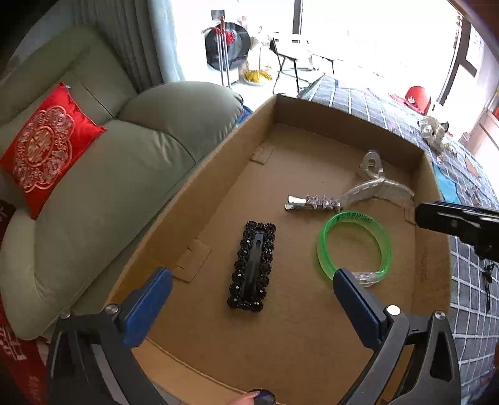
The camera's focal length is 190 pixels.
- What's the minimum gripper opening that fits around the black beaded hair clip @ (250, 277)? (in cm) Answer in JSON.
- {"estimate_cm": 2.9}
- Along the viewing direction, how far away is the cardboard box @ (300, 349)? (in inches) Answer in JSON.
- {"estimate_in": 4.7}
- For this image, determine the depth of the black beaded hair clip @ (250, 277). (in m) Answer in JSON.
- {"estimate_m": 0.146}
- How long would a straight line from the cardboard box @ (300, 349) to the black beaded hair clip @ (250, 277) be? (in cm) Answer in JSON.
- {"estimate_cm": 7.3}
